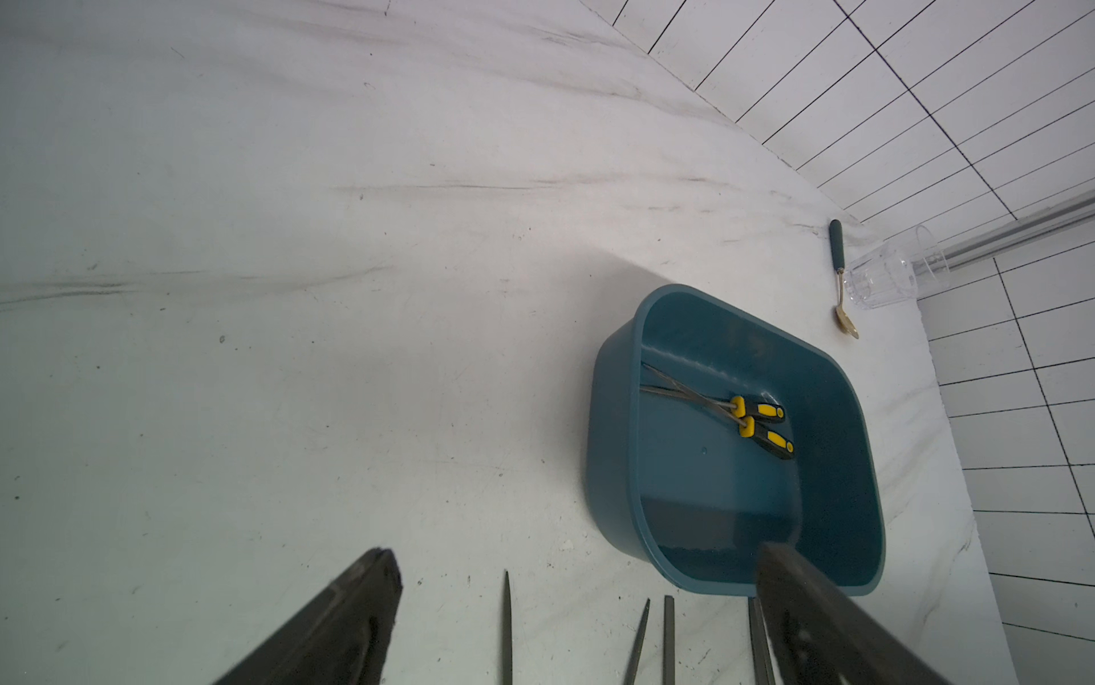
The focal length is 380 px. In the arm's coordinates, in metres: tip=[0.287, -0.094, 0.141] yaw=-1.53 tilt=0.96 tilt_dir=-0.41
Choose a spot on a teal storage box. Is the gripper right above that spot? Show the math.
Teal storage box: at (690, 495)
Going straight down, the gripper lands at: (431, 529)
Error right in the picture ≈ 0.186 m
Error up in the picture ≈ 0.015 m
Picture right, in the arm's axes = (cos(yaw), sin(yaw)) = (cos(-1.53), sin(-1.53)) = (0.041, -0.999)
Picture up, in the arm's axes = (-sin(yaw), cos(yaw)) = (0.999, 0.041)
Move = error right * picture right + error up * picture up = 0.186 * (0.041, -0.999) + 0.015 * (0.999, 0.041) = (0.023, -0.185) m
Goal = tip + move = (0.287, -0.094) + (0.023, -0.185) = (0.310, -0.279) m
Length of the move = sqrt(0.023^2 + (-0.185)^2) = 0.186 m
Lined up (within 0.02 m)? 0.186 >= 0.02, so no
